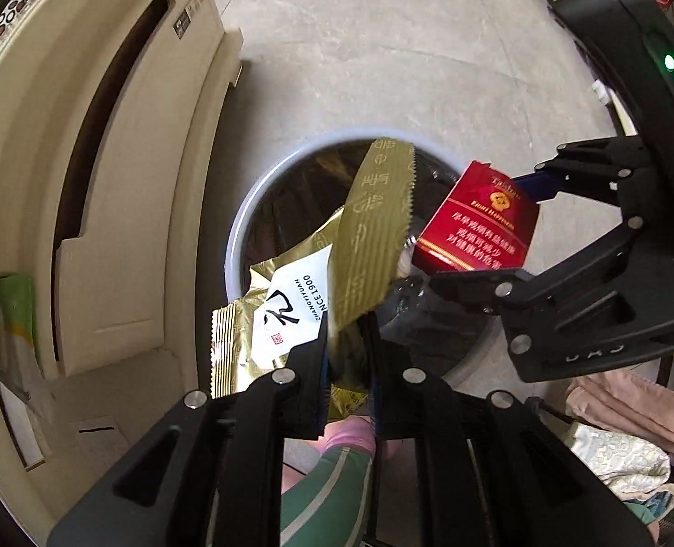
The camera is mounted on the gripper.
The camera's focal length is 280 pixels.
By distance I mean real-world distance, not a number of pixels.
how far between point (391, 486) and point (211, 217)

Around 594 mm

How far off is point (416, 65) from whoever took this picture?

Around 464 mm

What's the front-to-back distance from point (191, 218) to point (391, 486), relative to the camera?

Around 56 mm

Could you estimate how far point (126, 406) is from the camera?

Around 324 mm

